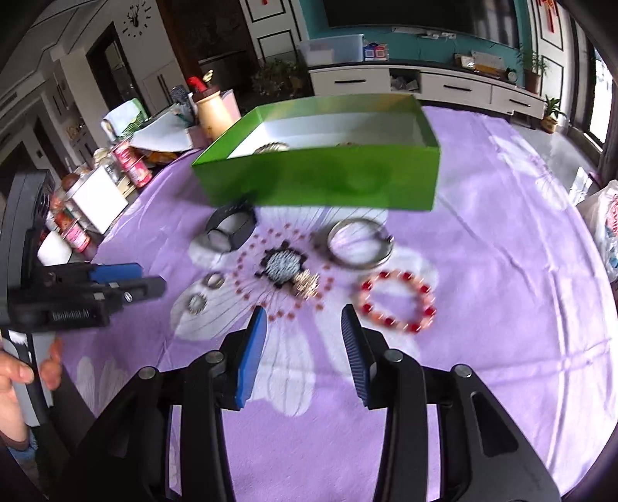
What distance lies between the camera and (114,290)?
0.418 ft

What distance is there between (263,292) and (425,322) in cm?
13.8

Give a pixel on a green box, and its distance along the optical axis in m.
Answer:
[320, 181], 0.232 m

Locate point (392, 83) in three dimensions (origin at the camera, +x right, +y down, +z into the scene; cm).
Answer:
(66.3, -128.7, 139.5)

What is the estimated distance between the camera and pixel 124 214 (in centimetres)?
39.7

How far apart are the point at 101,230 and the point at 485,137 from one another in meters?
0.806

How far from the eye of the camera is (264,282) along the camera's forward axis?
0.704ft

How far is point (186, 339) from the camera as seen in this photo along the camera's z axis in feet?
0.621

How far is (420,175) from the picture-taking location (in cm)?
19.4

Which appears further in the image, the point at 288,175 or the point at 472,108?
the point at 472,108

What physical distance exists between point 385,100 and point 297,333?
0.356 meters

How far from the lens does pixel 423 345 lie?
147 mm

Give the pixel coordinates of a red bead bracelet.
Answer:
(396, 301)

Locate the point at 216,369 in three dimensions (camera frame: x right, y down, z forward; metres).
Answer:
(-0.031, 0.041, 0.071)

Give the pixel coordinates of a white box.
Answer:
(101, 197)

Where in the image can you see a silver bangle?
[360,243]

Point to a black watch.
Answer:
[230, 227]

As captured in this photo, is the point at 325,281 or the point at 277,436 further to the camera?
the point at 325,281

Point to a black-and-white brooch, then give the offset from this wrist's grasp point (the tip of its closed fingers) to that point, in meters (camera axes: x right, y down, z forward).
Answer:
(282, 266), offset (-0.023, -0.022, 0.092)

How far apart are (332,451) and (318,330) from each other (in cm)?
9.4

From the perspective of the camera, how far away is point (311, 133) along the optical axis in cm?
39.2

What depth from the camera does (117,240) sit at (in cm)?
33.6

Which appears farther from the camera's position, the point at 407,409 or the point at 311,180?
the point at 311,180
